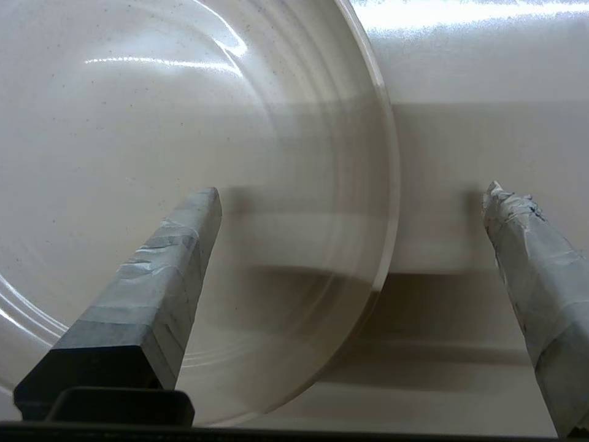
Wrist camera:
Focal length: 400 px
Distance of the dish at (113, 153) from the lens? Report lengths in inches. Its depth is about 6 inches.
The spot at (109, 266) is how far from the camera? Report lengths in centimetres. It's roughly 17 centimetres from the lens.
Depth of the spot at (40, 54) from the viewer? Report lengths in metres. Estimated at 0.15 metres.
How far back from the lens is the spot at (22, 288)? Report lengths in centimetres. The depth is 18 centimetres.
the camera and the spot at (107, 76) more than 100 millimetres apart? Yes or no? Yes.
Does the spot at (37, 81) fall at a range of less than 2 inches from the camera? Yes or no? No.
